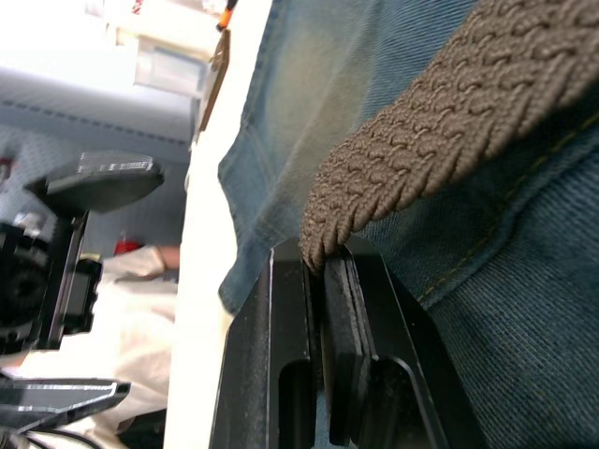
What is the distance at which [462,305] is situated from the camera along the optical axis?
8.6 centimetres

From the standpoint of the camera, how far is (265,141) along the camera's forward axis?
0.300m

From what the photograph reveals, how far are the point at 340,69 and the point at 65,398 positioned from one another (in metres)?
0.186

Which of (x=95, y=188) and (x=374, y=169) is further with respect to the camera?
(x=95, y=188)

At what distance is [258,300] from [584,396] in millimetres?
59

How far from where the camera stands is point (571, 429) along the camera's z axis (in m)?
0.063

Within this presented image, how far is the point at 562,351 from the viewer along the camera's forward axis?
6.7 centimetres

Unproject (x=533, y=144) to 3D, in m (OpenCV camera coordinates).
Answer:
(0.041, -0.014, 0.064)

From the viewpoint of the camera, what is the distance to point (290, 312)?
6.2 cm

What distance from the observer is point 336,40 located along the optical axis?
0.192 metres

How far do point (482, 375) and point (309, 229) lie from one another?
0.161 feet

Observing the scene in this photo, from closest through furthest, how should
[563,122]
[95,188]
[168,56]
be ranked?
[563,122] → [95,188] → [168,56]

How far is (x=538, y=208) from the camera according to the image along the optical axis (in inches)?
2.67

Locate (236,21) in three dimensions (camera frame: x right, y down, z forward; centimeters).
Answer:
(-11.3, -35.7, 64.8)

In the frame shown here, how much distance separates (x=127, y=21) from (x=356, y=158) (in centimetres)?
75.7

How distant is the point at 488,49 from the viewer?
0.064 meters

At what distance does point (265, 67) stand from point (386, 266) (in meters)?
0.301

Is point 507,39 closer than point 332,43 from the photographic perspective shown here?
Yes

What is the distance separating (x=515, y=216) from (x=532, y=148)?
1.5 centimetres

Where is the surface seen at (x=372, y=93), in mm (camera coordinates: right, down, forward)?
(28, -48, 138)

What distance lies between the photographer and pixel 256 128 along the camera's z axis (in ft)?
1.090

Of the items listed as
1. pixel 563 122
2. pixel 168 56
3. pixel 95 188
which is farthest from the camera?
pixel 168 56

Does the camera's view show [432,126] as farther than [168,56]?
No
